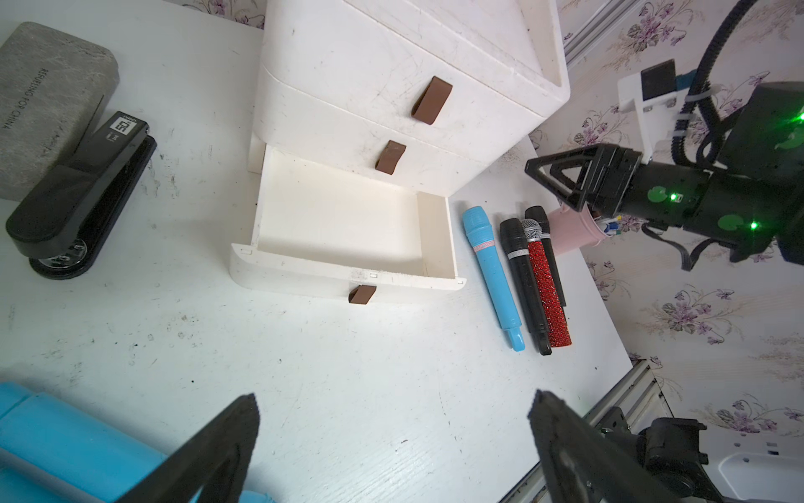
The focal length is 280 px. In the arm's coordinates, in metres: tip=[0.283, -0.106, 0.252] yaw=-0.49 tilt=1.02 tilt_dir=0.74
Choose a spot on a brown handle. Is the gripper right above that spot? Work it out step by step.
Brown handle: at (431, 102)
Spot straight below the gripper: (284, 401)
Error right in the image ≈ 0.054 m
Error up in the image ≈ 0.216 m
Image right, in the arm's axes = (cos(yaw), sin(yaw)) = (cos(-0.49), sin(-0.49)) = (0.882, -0.471)
Image up, in the arm's axes = (-sin(yaw), cos(yaw)) = (0.471, 0.882)
Move = error right × image right + error up × image up = 0.054 × (0.882, -0.471) + 0.216 × (0.471, 0.882) = (0.149, 0.165) m
Target = tip + move = (0.283, -0.106) + (0.149, 0.165) = (0.432, 0.059) m
Length of the move = √(0.149² + 0.165²) = 0.222 m
Lined up (within 0.02 m)? 0.222 ≥ 0.02, so no
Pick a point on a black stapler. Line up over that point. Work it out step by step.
Black stapler: at (82, 206)
Spot straight below the gripper: (284, 401)
Error right in the image ≈ -0.182 m
Error up in the image ≈ 0.129 m
Image right, in the arm's axes = (cos(yaw), sin(yaw)) = (cos(-0.49), sin(-0.49)) = (0.882, -0.471)
Image up, in the arm's axes = (-sin(yaw), cos(yaw)) = (0.471, 0.882)
Move = error right × image right + error up × image up = -0.182 × (0.882, -0.471) + 0.129 × (0.471, 0.882) = (-0.100, 0.200) m
Target = tip + move = (0.283, -0.106) + (-0.100, 0.200) = (0.183, 0.094) m
Length of the move = √((-0.100)² + 0.200²) = 0.224 m
Lined up before the move (within 0.02 m)? 0.224 ≥ 0.02, so no
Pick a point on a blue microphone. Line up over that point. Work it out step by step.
Blue microphone: at (478, 229)
Spot straight below the gripper: (284, 401)
Error right in the image ≈ 0.271 m
Error up in the image ≈ 0.243 m
Image right, in the arm's axes = (cos(yaw), sin(yaw)) = (cos(-0.49), sin(-0.49)) = (0.882, -0.471)
Image up, in the arm's axes = (-sin(yaw), cos(yaw)) = (0.471, 0.882)
Move = error right × image right + error up × image up = 0.271 × (0.882, -0.471) + 0.243 × (0.471, 0.882) = (0.353, 0.087) m
Target = tip + move = (0.283, -0.106) + (0.353, 0.087) = (0.636, -0.019) m
Length of the move = √(0.353² + 0.087²) = 0.364 m
Lined up before the move (within 0.02 m)? 0.364 ≥ 0.02, so no
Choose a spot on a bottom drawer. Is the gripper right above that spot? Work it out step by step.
Bottom drawer: at (344, 231)
Spot straight below the gripper: (284, 401)
Error right in the image ≈ 0.045 m
Error up in the image ≈ 0.193 m
Image right, in the arm's axes = (cos(yaw), sin(yaw)) = (cos(-0.49), sin(-0.49)) = (0.882, -0.471)
Image up, in the arm's axes = (-sin(yaw), cos(yaw)) = (0.471, 0.882)
Move = error right × image right + error up × image up = 0.045 × (0.882, -0.471) + 0.193 × (0.471, 0.882) = (0.131, 0.149) m
Target = tip + move = (0.283, -0.106) + (0.131, 0.149) = (0.414, 0.043) m
Length of the move = √(0.131² + 0.149²) = 0.198 m
Lined up (within 0.02 m)? 0.198 ≥ 0.02, so no
